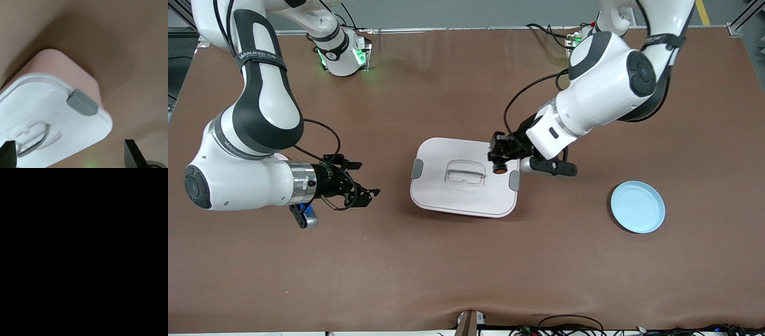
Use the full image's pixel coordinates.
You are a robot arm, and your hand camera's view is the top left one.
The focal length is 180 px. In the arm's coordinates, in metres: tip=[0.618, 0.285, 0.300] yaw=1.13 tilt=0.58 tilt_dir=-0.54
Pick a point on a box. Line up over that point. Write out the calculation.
Box: at (48, 99)
Where the gripper would land: (83, 14)
Offset right in the picture: about -0.060 m
Offset up in the picture: about -0.099 m
Picture right, in the arm's axes = (cos(yaw), sin(yaw)) = (cos(1.13), sin(1.13)) = (0.427, 0.904)
Picture up, in the arm's axes = (-sin(yaw), cos(yaw)) = (-0.904, 0.427)
Move = offset right * picture right + offset up * picture up = -0.060 * (0.427, 0.904) + (-0.099) * (-0.904, 0.427) = (0.064, -0.097) m
Goal = tip + move = (0.618, 0.285) + (0.064, -0.097) = (0.682, 0.188) m
Length of the move = sqrt(0.064^2 + (-0.097)^2) = 0.116 m
Lined up already (within 0.02 m)? 0.116 >= 0.02, so no
